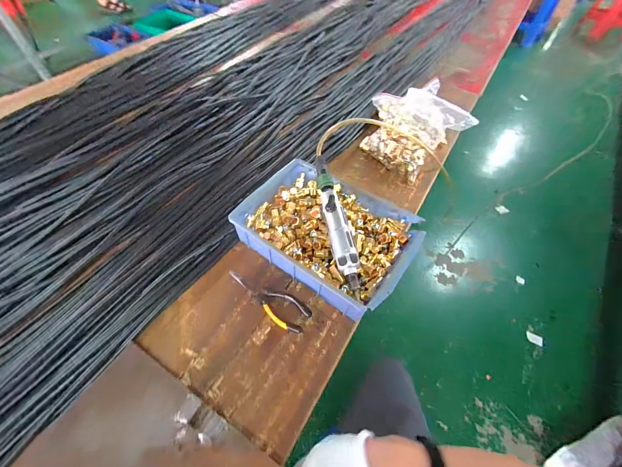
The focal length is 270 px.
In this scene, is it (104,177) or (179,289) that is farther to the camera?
(104,177)

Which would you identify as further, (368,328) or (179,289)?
(368,328)

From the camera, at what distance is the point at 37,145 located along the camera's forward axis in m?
0.678

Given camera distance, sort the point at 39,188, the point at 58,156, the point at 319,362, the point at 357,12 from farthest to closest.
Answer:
the point at 357,12, the point at 58,156, the point at 39,188, the point at 319,362

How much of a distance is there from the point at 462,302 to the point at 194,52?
1.534m

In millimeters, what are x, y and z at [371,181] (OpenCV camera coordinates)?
(147, -128, 667)

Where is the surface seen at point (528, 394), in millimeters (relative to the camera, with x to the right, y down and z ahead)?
(877, 649, 1103)

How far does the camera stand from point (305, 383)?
0.420 meters

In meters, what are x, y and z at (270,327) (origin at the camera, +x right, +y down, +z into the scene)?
(-0.067, 0.156, 0.455)

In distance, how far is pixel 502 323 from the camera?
126.3cm

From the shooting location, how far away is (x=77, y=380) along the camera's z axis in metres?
0.390

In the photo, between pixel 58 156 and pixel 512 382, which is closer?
pixel 58 156

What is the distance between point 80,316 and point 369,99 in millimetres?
882

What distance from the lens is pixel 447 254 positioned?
4.759 feet

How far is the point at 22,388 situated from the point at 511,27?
193.8 cm

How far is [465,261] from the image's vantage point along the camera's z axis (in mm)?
1445

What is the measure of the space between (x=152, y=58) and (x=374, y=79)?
31.07 inches

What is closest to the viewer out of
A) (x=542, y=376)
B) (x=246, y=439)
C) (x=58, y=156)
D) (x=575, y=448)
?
(x=246, y=439)

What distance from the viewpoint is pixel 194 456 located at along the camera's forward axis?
347mm

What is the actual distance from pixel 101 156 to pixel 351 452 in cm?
78.7

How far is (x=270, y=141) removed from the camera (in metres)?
0.720

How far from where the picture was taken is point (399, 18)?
1243mm

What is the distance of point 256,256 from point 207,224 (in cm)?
12.4
